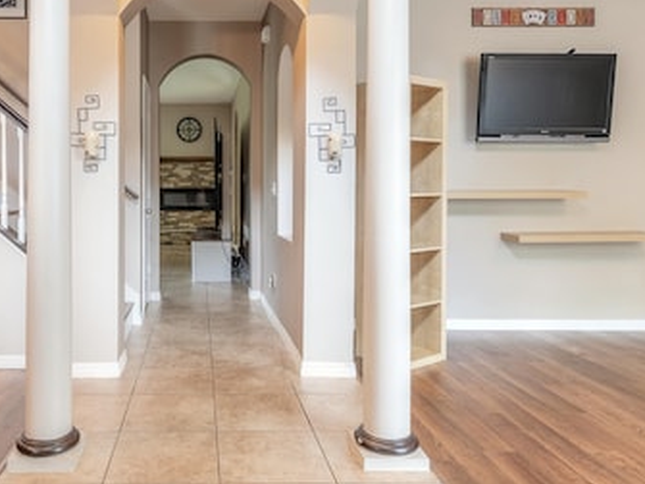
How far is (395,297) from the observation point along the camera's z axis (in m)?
2.34

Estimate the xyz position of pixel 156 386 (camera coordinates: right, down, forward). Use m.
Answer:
(-0.97, 0.83, 3.01)

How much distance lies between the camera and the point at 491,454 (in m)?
2.64

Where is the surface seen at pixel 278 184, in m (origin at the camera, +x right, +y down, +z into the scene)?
(-0.40, -0.49, 4.43)

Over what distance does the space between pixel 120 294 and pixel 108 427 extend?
0.92 metres

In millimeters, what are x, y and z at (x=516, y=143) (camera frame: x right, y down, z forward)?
(1486, -813, 4643)

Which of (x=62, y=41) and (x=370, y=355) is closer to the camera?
(x=62, y=41)

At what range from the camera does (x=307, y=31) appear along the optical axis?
125 inches

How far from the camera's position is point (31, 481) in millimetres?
1975

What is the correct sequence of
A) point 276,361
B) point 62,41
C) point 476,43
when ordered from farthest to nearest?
1. point 476,43
2. point 276,361
3. point 62,41

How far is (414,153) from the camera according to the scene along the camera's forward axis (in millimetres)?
3888

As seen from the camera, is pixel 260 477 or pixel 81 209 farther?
pixel 81 209

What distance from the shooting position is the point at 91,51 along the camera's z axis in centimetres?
283

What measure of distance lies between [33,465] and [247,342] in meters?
2.05

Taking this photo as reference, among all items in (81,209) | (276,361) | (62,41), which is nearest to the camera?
(62,41)

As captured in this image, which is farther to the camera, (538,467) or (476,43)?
(476,43)

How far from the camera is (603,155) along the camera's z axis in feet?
15.8

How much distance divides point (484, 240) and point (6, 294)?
361 cm

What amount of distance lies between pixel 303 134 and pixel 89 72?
4.44 ft

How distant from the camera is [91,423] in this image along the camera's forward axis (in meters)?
2.49

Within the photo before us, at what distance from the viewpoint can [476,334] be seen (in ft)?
15.1

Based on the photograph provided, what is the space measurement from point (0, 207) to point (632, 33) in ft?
16.5

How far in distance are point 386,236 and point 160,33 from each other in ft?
12.4
